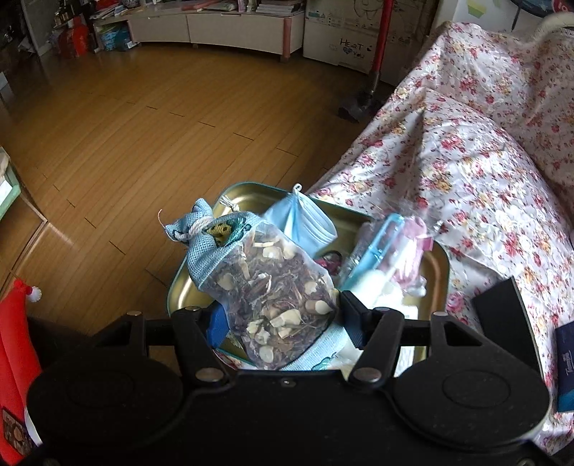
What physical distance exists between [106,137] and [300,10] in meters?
1.21

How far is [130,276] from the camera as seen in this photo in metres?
0.70

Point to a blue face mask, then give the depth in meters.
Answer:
(305, 222), 0.310 meters

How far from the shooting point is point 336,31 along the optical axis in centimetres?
112.7

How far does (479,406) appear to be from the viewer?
39 mm

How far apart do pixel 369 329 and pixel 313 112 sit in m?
1.14

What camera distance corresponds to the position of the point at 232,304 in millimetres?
124

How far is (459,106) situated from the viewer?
1.725 feet

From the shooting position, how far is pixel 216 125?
3.348 feet

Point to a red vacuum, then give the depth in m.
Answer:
(382,39), 0.768 m

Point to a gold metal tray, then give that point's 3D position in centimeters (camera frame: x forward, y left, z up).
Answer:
[439, 265], at (30.5, -19.1, -4.2)

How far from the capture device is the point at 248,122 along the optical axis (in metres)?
1.03

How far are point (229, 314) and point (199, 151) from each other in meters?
0.95

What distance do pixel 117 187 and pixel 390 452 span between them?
3.563 feet

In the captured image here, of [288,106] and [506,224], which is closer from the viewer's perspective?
[506,224]

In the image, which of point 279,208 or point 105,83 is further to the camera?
point 105,83

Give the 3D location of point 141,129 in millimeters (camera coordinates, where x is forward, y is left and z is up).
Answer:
(1019, 676, 473)

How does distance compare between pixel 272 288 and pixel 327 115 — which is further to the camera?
pixel 327 115

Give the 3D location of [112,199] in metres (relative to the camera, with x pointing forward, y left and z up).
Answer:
(0.829, 0.658, 0.126)

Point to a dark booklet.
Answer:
(565,362)

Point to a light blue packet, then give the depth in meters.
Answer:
[373, 251], 0.267 meters

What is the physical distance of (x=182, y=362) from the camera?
2.48 inches

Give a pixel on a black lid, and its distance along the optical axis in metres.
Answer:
(502,315), 0.241 metres
